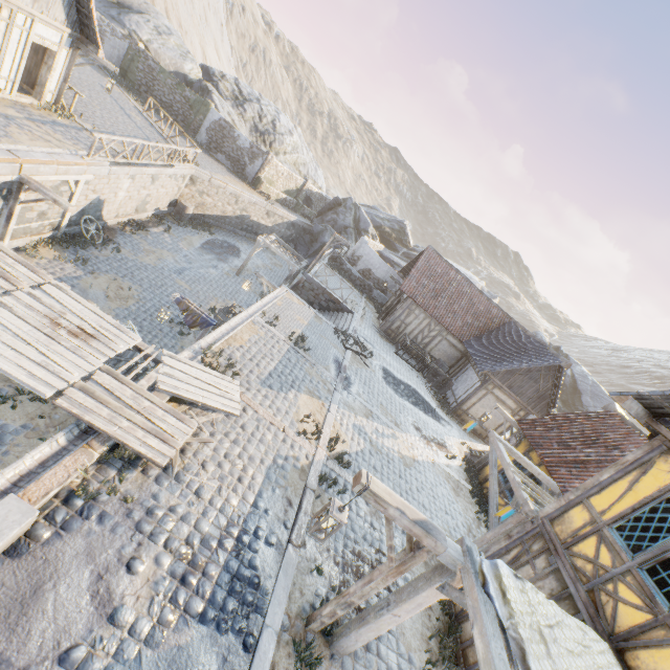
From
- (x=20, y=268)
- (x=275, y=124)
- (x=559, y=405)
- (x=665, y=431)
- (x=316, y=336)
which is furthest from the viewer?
(x=275, y=124)

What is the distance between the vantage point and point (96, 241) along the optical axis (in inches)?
587

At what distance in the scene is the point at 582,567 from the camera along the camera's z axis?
20.3ft

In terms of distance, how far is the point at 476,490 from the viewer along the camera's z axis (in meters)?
13.6

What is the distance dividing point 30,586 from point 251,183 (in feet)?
101

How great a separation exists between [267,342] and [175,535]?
22.5ft

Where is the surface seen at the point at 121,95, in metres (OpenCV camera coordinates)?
(-15.04, -16.89, 23.66)

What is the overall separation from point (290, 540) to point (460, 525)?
7.02m

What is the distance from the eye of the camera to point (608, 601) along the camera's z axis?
5582 millimetres

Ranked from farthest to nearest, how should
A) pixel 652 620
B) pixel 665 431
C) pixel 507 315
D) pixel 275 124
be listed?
pixel 275 124, pixel 507 315, pixel 665 431, pixel 652 620

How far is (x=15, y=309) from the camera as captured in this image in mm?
6000

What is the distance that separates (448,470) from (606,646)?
8411mm

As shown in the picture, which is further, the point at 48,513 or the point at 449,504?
the point at 449,504

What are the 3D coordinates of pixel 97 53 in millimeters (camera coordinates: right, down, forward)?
(-9478, -11236, 13391)

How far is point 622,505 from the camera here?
635cm

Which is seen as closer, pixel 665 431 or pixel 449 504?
pixel 665 431

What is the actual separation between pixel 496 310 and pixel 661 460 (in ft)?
59.2

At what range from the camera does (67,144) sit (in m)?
12.7

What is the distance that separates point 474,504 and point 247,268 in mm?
19837

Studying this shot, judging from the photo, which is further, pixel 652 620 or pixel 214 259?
pixel 214 259

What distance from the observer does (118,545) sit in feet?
15.4

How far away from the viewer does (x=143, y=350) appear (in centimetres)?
745

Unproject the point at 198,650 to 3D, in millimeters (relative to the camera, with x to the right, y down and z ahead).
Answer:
(-1803, 4166, 4422)
